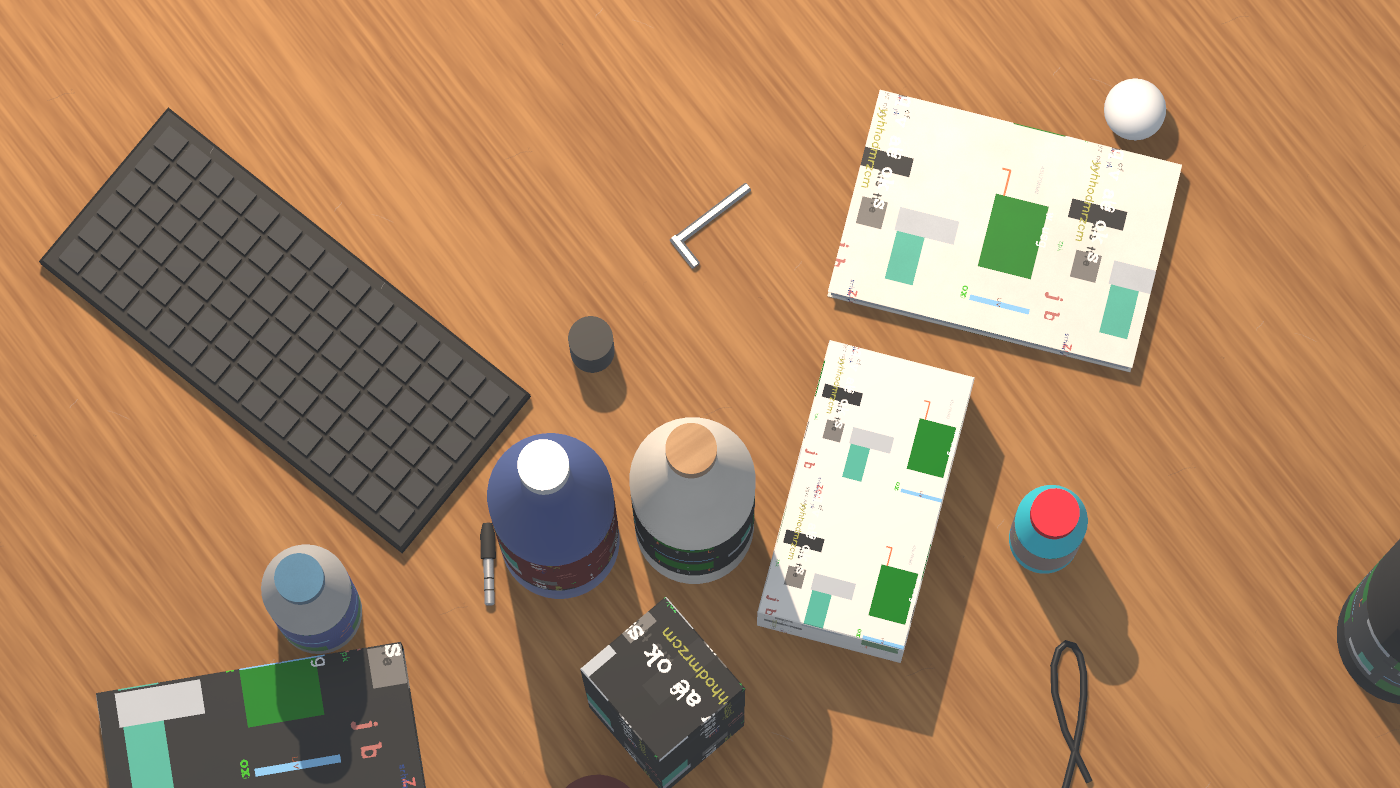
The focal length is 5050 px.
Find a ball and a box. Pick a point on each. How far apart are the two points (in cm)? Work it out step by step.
Ball: at (1135, 109), depth ≈ 322.7 cm
Box: at (864, 501), depth ≈ 315.7 cm
Gap in the image plane ≈ 30.5 cm
Depth gap = 322.7 - 315.7 = 7.0 cm
Straight-line distance = √(gap in the image plane² + depth gap²) = √(30.5² + 7.0²) = 31.3 cm
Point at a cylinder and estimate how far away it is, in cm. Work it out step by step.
Pixel: (591, 344)
Opposite edges: (587, 316), (595, 372)
Span in the image = √((595 - 587)² + (372 - 316)²) = 57 px
True span ≈ 3.8 cm
Depth = focal length · true span / span in the image = 5050 · 3.8 / 57 = 336.7 cm
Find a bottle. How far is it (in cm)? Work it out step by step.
Pixel: (693, 499)
Opposite edges: (631, 500), (754, 500)
Span in the image = 754 - 631 = 123 px
True span ≈ 7.4 cm
Depth = focal length · true span / span in the image = 5050 · 7.4 / 123 = 303.8 cm
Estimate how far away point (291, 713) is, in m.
3.173
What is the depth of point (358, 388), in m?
3.224
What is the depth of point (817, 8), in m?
3.280
